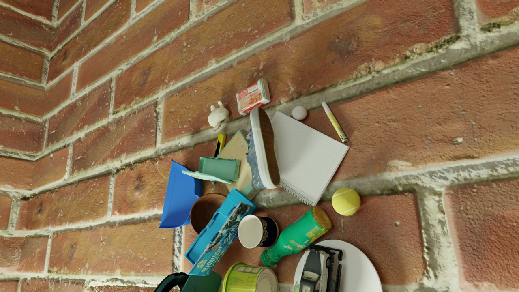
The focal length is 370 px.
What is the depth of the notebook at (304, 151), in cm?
99.7
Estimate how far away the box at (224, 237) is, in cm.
102.2
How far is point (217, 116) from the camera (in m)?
1.23
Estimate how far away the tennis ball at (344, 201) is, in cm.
86.8
